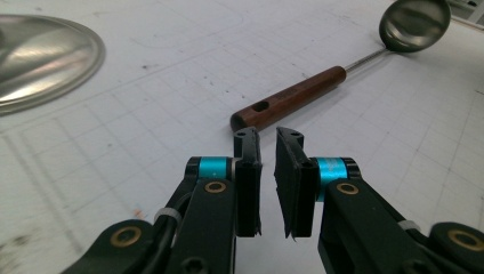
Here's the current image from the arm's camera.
What is the distance between the camera and the dark brown wooden handle at (260, 114)? Use centimeters. Round it. -> 17cm
Is the breadth of the dark brown wooden handle at (260, 114) smaller than 3cm? Answer yes or no. -> yes
